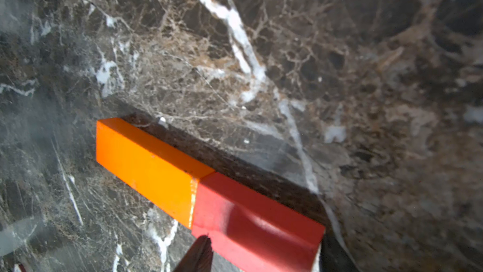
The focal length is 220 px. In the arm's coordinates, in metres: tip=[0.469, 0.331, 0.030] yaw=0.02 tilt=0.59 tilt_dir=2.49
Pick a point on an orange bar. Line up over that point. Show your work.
Orange bar: at (157, 169)
Going straight down, the gripper lands at: (263, 245)
Error right in the picture ≈ -0.064 m
Error up in the picture ≈ 0.022 m
Picture right, in the arm's axes = (cos(yaw), sin(yaw)) = (cos(0.02), sin(0.02)) = (1.000, 0.020)
Picture up, in the arm's axes = (-sin(yaw), cos(yaw)) = (-0.020, 1.000)
Move = error right * picture right + error up * picture up = -0.064 * (1.000, 0.020) + 0.022 * (-0.020, 1.000) = (-0.064, 0.021) m
Goal = tip + move = (0.469, 0.331) + (-0.064, 0.021) = (0.405, 0.352) m
Distance to move = sqrt((-0.064)^2 + 0.021^2) = 0.067 m
Lined up before moving (within 0.02 m)? 0.067 >= 0.02, so no
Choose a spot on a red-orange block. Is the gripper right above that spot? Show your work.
Red-orange block: at (261, 235)
Going straight down, the gripper lands at: (263, 245)
Error right in the picture ≈ 0.001 m
Error up in the picture ≈ 0.005 m
Picture right, in the arm's axes = (cos(yaw), sin(yaw)) = (cos(0.02), sin(0.02)) = (1.000, 0.020)
Picture up, in the arm's axes = (-sin(yaw), cos(yaw)) = (-0.020, 1.000)
Move = error right * picture right + error up * picture up = 0.001 * (1.000, 0.020) + 0.005 * (-0.020, 1.000) = (0.001, 0.005) m
Goal = tip + move = (0.469, 0.331) + (0.001, 0.005) = (0.470, 0.336) m
Distance to move = sqrt(0.001^2 + 0.005^2) = 0.005 m
Lined up (within 0.02 m)? 0.005 < 0.02, so yes
